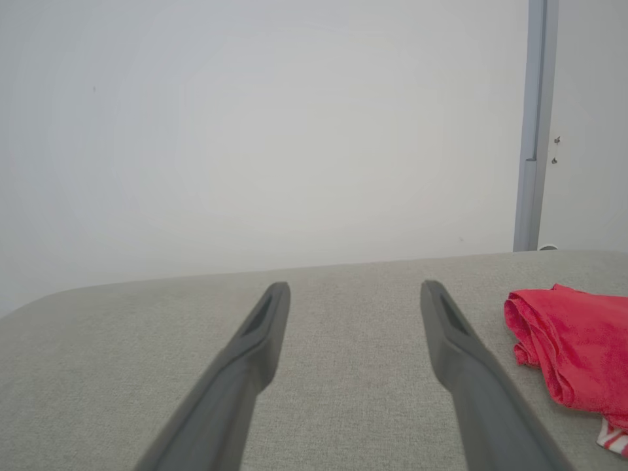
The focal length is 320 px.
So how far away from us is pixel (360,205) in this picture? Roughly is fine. Roughly 67 centimeters.
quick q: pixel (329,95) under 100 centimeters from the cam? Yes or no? Yes.
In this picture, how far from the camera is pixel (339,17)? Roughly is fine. Roughly 53 centimeters.
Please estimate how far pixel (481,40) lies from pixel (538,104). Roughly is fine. Roughly 16 centimeters.
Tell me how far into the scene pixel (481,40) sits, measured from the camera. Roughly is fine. Roughly 51 centimeters.
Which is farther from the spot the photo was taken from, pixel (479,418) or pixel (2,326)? Pixel (2,326).
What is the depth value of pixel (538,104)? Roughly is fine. Roughly 54 centimeters.
